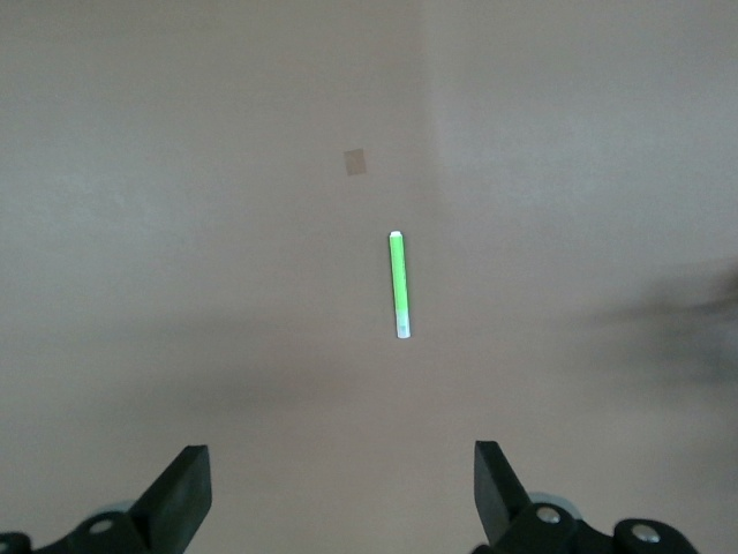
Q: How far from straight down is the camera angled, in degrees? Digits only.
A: 6
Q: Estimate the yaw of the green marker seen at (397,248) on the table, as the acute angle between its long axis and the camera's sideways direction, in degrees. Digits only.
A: 85
